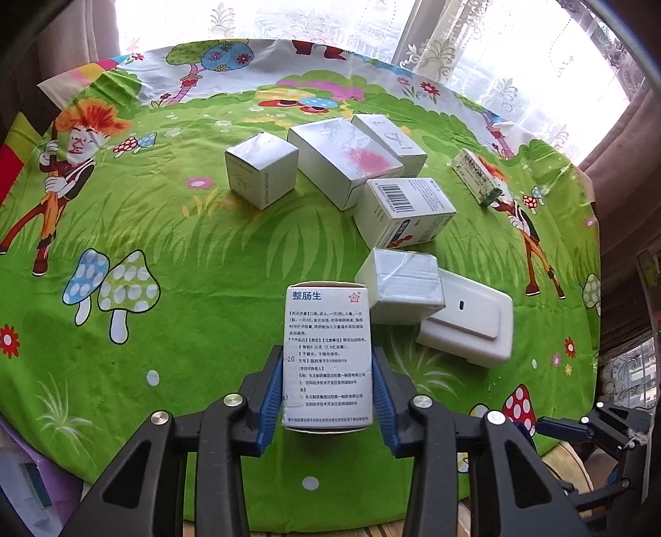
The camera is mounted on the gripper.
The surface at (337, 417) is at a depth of 10 cm.
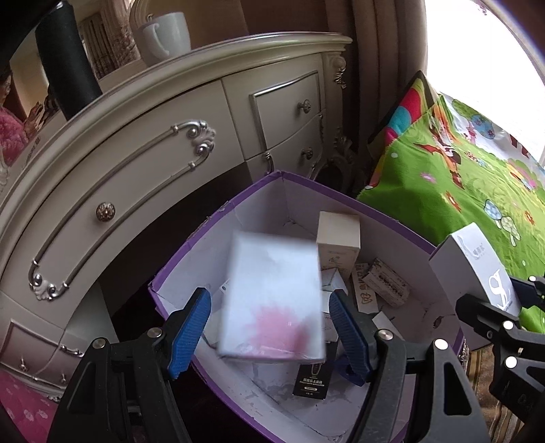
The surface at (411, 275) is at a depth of 23 cm.
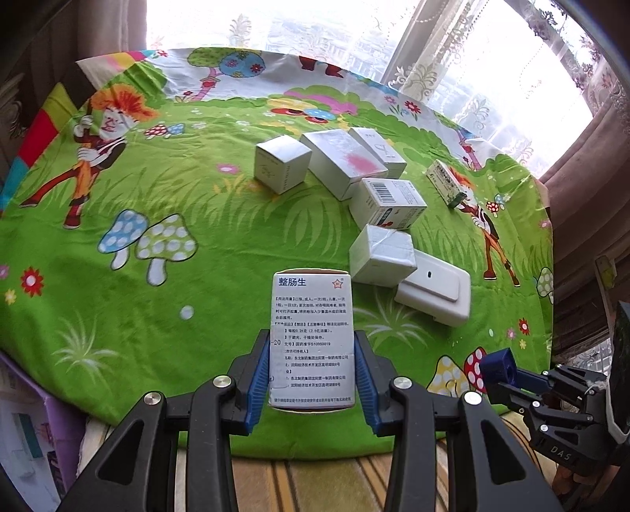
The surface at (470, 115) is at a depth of 45 cm.
